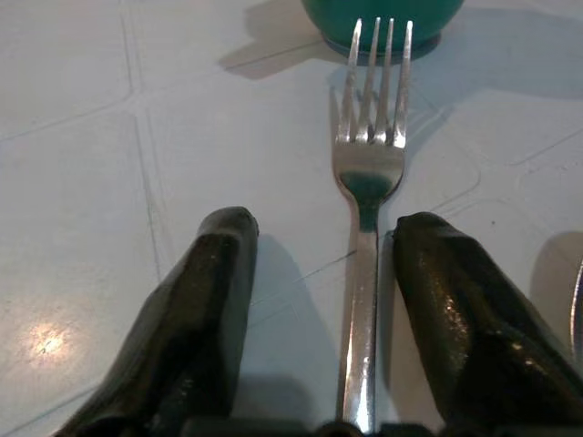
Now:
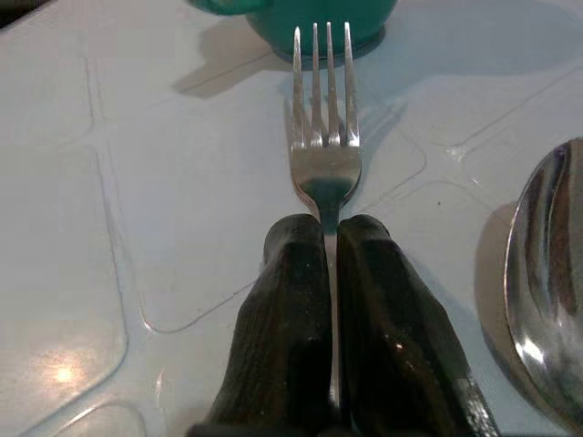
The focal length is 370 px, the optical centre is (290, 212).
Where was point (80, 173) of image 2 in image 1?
[117, 139]
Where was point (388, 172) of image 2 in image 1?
[440, 182]
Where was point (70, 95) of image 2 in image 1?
[109, 55]
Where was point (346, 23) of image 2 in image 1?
[409, 21]
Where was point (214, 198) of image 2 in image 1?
[258, 185]
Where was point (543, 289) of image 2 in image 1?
out of view
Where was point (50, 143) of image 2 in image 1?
[86, 103]
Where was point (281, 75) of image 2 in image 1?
[331, 66]
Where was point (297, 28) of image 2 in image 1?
[359, 20]
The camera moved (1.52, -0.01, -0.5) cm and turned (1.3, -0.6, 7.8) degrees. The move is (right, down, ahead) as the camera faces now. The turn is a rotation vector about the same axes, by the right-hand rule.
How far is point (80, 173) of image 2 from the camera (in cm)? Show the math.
Same point in image 1: (117, 139)
Lens distortion: small
Corrected for the turn = (117, 139) rotated by (-1.3, 0.6, -7.8) degrees = (115, 172)
Shift in x = 115 - 80 = 35 px
Pixels from centre = 115 - 290 = -175 px
Depth = (focal length * move right - pixels from centre * move ahead) / shift = (370 * 1.52 - (-175) * (-0.5)) / 35 = (562.4 - 87.5) / 35 = 474.9 / 35 = 13.6 cm
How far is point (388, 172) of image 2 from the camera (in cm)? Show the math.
Same point in image 1: (440, 182)
Lens distortion: small
Corrected for the turn = (440, 182) rotated by (-1.3, 0.6, -7.8) degrees = (439, 170)
Shift in x = 439 - 388 = 51 px
Pixels from centre = 439 - 290 = 149 px
Depth = (focal length * move right - pixels from centre * move ahead) / shift = (370 * 1.52 - 149 * (-0.5)) / 51 = (562.4 - (-74.5)) / 51 = 636.9 / 51 = 12.5 cm
